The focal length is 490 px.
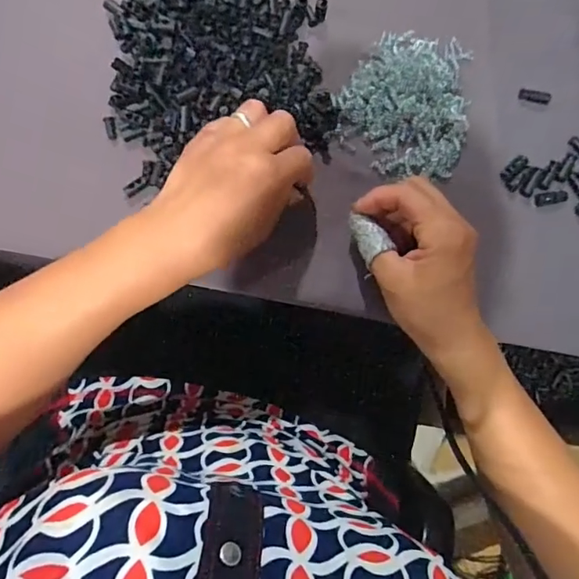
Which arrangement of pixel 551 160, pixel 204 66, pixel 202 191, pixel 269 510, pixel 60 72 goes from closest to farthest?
pixel 269 510 → pixel 202 191 → pixel 204 66 → pixel 551 160 → pixel 60 72

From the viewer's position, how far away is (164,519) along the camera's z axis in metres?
0.23

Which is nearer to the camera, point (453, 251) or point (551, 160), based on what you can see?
point (453, 251)

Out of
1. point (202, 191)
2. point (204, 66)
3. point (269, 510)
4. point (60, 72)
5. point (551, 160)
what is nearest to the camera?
point (269, 510)

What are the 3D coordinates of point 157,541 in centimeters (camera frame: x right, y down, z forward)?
(-6.0, 11.4, 22.1)

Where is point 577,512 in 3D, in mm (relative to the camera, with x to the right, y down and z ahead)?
(194, 151, 328)

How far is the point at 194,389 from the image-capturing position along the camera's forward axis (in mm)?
456

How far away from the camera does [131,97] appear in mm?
372

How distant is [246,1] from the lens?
14.78 inches

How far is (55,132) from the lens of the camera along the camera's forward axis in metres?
0.52

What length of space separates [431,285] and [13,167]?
1.414 ft

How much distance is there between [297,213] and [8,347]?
218mm

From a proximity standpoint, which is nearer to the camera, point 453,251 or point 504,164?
point 453,251

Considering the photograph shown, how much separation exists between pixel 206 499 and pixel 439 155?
0.30 metres

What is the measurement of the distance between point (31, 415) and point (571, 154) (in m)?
0.45

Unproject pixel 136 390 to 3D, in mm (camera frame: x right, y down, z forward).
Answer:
(-139, 91, 441)

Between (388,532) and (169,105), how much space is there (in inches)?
12.88

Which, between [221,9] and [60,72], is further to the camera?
[60,72]

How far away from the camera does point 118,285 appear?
0.988 feet

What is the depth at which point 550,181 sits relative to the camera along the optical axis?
1.309 ft

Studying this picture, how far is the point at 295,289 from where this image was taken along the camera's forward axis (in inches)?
15.00

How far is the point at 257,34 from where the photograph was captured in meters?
0.38

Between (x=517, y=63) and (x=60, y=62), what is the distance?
0.43 meters
